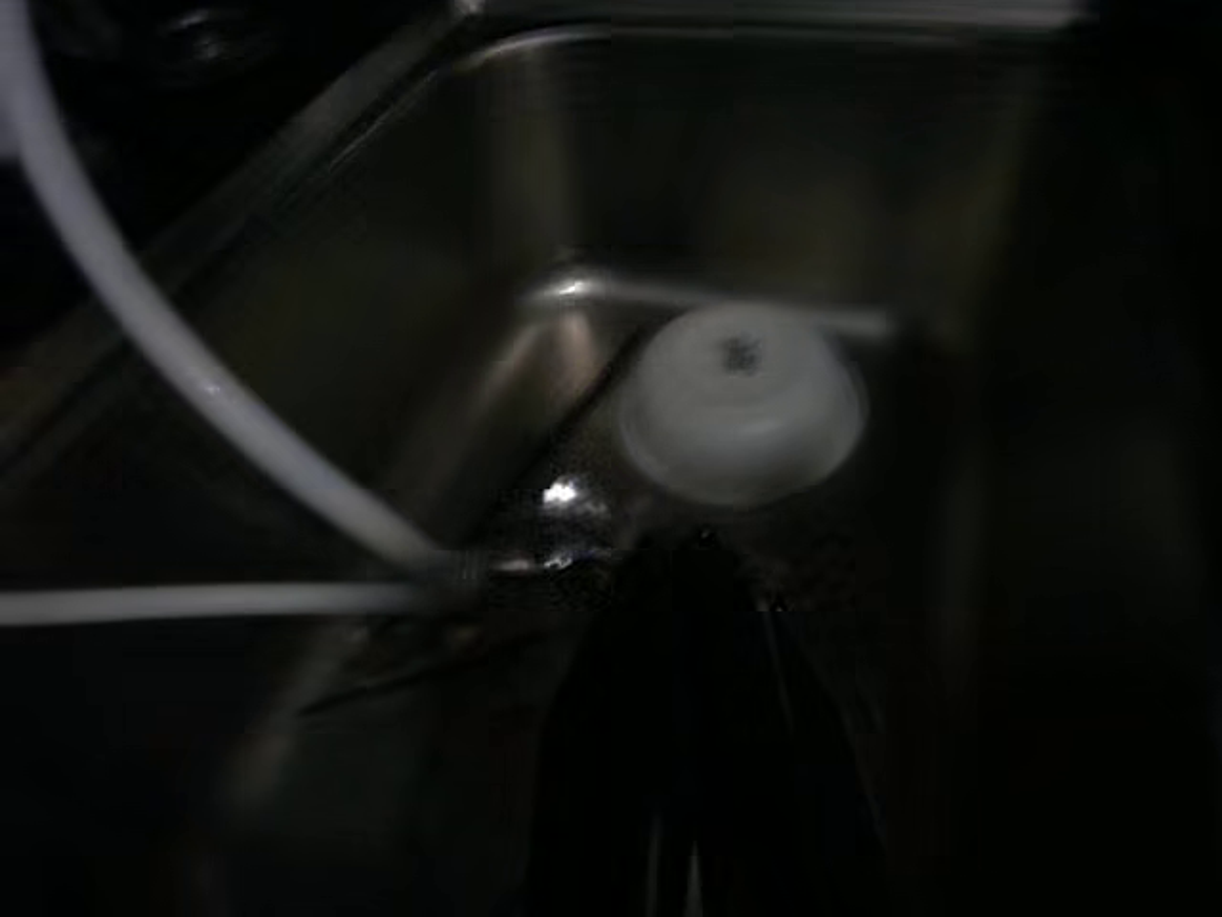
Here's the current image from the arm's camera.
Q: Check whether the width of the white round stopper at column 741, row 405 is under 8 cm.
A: No.
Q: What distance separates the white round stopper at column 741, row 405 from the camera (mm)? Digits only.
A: 446
